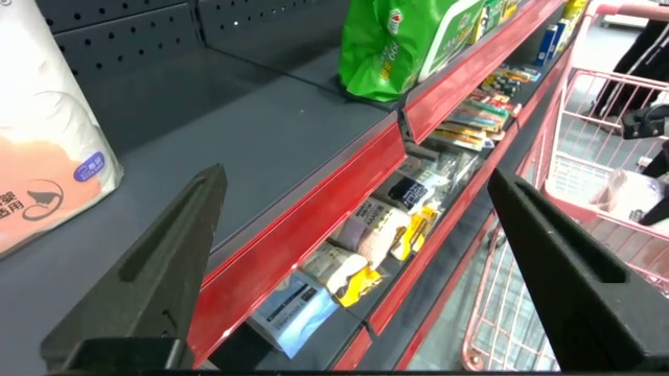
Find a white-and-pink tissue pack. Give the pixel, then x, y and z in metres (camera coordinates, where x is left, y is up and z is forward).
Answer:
(43, 136), at (0.164, 0.033, 0.196)

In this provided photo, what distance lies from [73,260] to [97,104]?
0.686 ft

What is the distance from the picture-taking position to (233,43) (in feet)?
1.534

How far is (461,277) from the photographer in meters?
1.183

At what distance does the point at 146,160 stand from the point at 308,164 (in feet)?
0.448

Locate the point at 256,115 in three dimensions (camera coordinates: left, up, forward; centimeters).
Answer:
(7.2, 7.4, 32.6)

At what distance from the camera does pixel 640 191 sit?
1.581 ft

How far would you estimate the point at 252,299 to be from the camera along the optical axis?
0.226 meters

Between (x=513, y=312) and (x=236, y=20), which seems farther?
(x=513, y=312)

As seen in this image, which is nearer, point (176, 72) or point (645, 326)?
point (645, 326)

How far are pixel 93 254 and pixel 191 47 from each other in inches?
13.04

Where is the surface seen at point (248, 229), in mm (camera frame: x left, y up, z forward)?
(52, -22, 214)

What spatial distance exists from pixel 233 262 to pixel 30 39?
0.157 metres

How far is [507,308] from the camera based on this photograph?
1.155m

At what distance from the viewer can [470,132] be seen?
0.964m

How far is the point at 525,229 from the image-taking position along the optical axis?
0.349 feet

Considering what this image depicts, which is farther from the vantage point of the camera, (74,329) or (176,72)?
(176,72)

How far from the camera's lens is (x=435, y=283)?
1.129 meters
